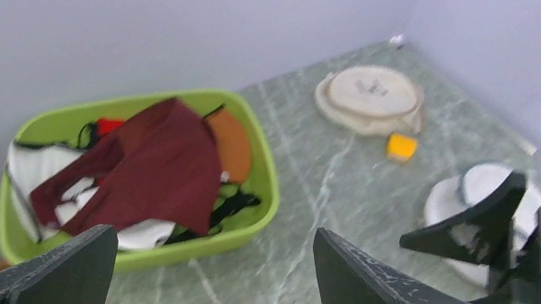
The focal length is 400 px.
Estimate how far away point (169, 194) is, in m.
0.529
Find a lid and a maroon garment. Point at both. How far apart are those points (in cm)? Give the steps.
Lid: pixel (374, 91), depth ~ 71.0 cm
Maroon garment: pixel (155, 162), depth ~ 52.6 cm
Gap across the image ~ 38.3 cm
Depth gap = 71.0 - 52.6 = 18.4 cm
Straight-line distance = sqrt(gap across the image**2 + depth gap**2) = sqrt(38.3**2 + 18.4**2) = 42.5 cm
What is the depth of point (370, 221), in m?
0.588
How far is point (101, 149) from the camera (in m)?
0.563
